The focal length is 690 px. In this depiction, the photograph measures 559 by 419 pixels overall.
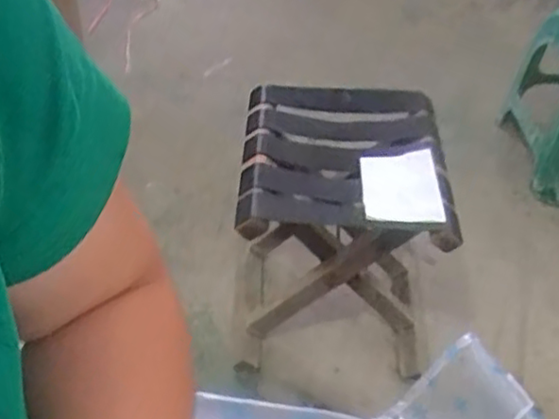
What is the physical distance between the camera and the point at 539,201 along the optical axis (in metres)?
1.271

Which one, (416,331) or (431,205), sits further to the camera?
(416,331)

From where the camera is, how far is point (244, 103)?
1.668 metres

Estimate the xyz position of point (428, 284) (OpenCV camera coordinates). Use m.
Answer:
(0.248, 0.125, 1.160)

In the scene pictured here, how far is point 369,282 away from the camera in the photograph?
0.999 meters

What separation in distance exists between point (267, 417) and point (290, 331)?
1.976ft

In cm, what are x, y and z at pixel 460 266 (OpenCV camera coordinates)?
(29.1, 9.2, 112.3)

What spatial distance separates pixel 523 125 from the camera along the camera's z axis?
4.593ft

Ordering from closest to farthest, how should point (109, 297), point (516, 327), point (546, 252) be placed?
point (109, 297)
point (516, 327)
point (546, 252)

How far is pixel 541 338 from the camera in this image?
1.065 meters

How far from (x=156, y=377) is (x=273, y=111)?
69.9 cm

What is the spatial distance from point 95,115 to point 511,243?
1.123m

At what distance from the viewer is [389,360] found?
1.033 m

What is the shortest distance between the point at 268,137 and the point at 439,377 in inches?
20.75

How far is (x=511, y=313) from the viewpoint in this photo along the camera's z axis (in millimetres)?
1089

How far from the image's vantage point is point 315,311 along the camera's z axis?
1049 millimetres

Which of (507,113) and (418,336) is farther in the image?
(507,113)

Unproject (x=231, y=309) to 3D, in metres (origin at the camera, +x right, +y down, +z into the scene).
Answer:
(-0.074, 0.154, 1.065)

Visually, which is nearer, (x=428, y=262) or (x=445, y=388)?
(x=445, y=388)

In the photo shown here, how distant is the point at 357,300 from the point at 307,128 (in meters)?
0.284

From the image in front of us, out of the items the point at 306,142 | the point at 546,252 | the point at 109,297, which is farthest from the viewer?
the point at 546,252

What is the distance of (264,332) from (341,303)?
0.131 meters

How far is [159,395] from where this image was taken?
329 mm
